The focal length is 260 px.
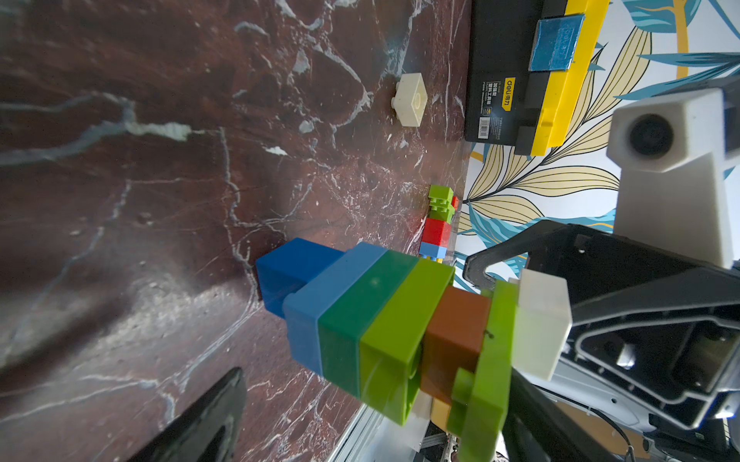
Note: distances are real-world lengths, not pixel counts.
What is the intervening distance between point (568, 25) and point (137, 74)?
1.680ft

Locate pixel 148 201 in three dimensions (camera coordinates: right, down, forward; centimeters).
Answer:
(-8.3, -1.0, 9.8)

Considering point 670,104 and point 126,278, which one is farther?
point 670,104

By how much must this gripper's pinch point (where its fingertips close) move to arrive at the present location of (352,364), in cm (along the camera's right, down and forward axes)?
(-0.7, -0.3, 0.3)

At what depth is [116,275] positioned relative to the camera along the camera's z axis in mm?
93

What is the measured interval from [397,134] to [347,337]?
0.226 meters

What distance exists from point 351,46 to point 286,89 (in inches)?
2.81

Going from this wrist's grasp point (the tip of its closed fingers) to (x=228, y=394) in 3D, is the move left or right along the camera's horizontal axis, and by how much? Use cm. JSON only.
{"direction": "left", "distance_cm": 4.5}

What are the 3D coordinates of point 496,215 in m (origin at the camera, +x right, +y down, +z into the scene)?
(0.356, -0.040, 0.722)

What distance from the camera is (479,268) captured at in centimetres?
17.0

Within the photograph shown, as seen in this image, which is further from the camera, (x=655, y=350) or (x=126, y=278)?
(x=655, y=350)

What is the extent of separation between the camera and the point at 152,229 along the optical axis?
0.330ft

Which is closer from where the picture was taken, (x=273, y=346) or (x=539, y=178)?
(x=273, y=346)

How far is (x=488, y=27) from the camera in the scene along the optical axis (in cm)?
42.6

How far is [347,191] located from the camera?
8.40 inches

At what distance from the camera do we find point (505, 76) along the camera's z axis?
452 mm

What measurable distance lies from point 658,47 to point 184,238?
0.833 meters

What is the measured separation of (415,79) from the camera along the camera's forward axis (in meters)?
0.242

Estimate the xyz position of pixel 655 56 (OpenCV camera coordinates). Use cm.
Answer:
(56.8, -32.5, 51.3)

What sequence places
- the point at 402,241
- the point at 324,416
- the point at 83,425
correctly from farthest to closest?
the point at 402,241, the point at 324,416, the point at 83,425

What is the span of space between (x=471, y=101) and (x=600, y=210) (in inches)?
15.88

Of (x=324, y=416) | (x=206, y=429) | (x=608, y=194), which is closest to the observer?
(x=206, y=429)

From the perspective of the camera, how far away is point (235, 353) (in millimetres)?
146

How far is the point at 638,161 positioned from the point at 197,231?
227 millimetres

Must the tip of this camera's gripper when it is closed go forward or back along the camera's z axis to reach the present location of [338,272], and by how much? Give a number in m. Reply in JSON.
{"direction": "forward", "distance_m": 0.032}

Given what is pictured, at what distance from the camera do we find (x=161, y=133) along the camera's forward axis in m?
0.097

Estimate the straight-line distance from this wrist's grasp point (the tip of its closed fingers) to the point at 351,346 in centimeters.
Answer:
1.2
